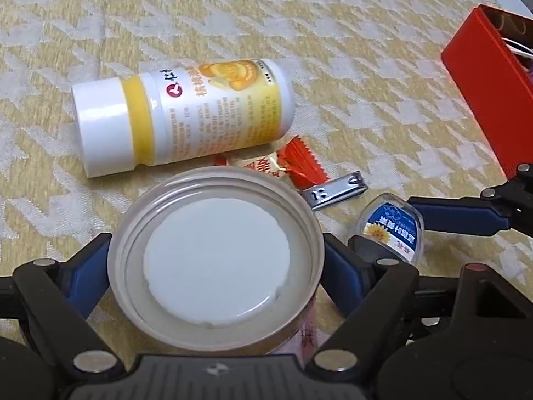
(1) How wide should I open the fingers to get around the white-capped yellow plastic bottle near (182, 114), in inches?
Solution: Somewhere near 1.7 in.
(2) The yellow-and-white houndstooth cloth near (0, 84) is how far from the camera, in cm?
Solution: It's roughly 21.9 cm from the lens.
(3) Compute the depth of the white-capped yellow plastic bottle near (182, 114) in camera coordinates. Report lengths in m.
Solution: That's 0.182 m.
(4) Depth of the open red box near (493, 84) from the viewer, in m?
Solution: Looks like 0.274 m.
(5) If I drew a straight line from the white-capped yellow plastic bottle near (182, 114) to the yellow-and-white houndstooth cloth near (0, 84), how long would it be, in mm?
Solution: I get 121 mm.
